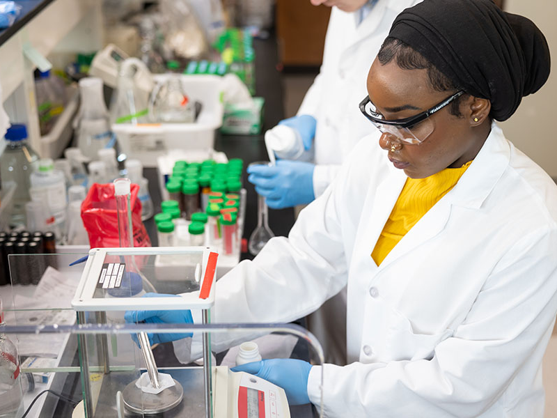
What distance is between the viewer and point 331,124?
229cm

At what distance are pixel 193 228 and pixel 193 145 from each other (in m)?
0.85

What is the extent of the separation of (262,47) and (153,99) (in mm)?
1937

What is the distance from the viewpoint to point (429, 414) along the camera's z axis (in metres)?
1.30

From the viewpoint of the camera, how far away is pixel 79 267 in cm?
118

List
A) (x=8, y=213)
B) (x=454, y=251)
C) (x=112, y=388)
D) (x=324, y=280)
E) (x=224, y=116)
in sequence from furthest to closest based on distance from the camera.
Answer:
(x=224, y=116) > (x=8, y=213) > (x=324, y=280) > (x=454, y=251) > (x=112, y=388)

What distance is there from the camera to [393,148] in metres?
1.25

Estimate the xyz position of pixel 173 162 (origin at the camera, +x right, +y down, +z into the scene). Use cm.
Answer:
(-37, -16, 228)

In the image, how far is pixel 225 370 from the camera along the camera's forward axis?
3.96 feet

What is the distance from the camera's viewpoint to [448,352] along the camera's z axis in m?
1.27

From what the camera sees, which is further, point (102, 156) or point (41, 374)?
point (102, 156)

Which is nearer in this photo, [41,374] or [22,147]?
[41,374]

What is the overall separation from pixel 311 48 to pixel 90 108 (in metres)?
4.41

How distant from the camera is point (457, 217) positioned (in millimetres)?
1321

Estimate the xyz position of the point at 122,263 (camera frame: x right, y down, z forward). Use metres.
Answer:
(-0.27, 0.10, 1.12)

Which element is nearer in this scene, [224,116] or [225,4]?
[224,116]

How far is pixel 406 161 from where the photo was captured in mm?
1253

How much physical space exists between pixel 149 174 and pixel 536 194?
1637 millimetres

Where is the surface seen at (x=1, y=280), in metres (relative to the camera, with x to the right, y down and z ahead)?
(-0.67, 0.17, 1.57)

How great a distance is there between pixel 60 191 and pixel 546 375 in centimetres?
223

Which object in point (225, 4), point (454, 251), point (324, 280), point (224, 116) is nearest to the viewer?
point (454, 251)

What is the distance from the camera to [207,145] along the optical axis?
258 cm

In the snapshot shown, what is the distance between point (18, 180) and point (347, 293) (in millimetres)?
1199
